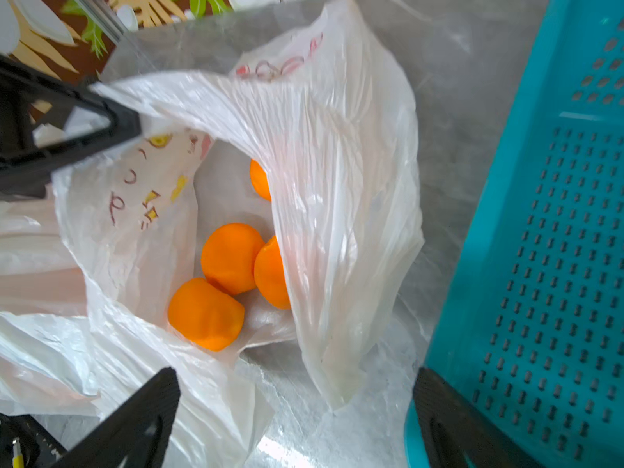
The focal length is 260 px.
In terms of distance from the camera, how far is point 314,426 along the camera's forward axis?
0.803 ft

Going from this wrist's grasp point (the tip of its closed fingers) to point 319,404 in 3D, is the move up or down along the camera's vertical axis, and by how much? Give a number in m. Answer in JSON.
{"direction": "down", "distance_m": 0.100}

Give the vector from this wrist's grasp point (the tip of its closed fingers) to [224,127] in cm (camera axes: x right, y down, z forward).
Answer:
(-4.6, -10.9, 5.6)

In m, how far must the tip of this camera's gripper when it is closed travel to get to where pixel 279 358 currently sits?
0.193

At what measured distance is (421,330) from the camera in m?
0.248

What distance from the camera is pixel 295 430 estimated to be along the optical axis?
0.247 m

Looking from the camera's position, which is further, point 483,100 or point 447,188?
point 483,100

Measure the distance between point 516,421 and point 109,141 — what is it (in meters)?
0.333

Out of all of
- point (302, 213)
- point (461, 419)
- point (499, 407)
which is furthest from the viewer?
point (499, 407)

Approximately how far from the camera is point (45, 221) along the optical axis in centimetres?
24.7

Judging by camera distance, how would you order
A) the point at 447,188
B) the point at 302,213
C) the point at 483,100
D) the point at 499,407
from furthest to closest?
the point at 483,100, the point at 447,188, the point at 499,407, the point at 302,213

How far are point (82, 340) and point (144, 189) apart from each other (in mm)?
116

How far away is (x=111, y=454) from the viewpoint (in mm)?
59

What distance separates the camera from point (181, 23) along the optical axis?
0.552 metres

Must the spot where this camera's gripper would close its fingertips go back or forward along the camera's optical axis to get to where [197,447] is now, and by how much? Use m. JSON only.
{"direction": "forward", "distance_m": 0.037}

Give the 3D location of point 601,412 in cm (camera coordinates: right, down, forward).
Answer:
(20.3, 11.7, 20.0)

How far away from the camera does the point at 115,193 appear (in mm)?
186

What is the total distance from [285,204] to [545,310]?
231 mm

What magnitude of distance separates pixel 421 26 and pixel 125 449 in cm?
47.2

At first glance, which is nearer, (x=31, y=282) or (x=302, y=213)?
(x=302, y=213)

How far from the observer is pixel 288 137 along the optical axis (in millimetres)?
149

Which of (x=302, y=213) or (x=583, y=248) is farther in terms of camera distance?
(x=583, y=248)

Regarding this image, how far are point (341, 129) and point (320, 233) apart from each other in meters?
0.060

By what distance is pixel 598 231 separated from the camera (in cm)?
23.5

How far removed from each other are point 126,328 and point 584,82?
402mm

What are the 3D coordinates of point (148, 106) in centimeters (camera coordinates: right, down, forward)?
(-9.6, -7.0, 14.7)

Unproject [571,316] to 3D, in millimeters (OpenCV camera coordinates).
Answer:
(203, 60, 221)
